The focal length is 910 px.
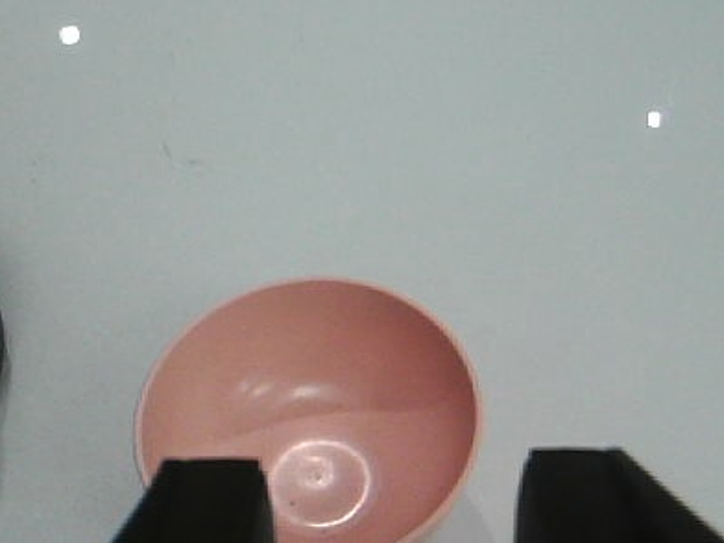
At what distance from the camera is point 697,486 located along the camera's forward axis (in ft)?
1.274

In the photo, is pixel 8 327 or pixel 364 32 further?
pixel 364 32

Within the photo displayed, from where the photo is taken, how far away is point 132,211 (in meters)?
0.514

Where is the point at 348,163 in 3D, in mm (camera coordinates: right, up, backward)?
(-8, 64, -537)

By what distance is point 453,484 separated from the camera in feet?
1.121

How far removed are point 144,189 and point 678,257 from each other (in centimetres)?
29.9

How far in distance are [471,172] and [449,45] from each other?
0.130 metres

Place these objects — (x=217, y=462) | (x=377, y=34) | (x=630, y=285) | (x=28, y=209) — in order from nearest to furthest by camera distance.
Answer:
1. (x=217, y=462)
2. (x=630, y=285)
3. (x=28, y=209)
4. (x=377, y=34)

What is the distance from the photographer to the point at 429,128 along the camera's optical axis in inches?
21.96

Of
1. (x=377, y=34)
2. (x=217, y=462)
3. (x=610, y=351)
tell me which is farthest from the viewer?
(x=377, y=34)

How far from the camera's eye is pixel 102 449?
0.409 meters

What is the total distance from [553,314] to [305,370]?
134 millimetres

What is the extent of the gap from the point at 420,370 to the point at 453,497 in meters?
0.075

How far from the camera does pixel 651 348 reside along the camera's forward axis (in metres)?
0.439

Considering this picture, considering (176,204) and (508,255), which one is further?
(176,204)

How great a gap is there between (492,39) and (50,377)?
365mm

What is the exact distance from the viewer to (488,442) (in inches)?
15.93

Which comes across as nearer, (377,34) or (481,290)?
(481,290)

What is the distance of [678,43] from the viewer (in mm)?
609

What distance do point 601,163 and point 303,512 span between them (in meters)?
0.277

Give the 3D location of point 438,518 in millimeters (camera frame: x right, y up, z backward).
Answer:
(27, -87, -319)

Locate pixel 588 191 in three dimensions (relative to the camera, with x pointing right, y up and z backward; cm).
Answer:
(12.9, 4.6, -51.5)

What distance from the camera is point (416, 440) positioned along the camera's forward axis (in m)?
0.383
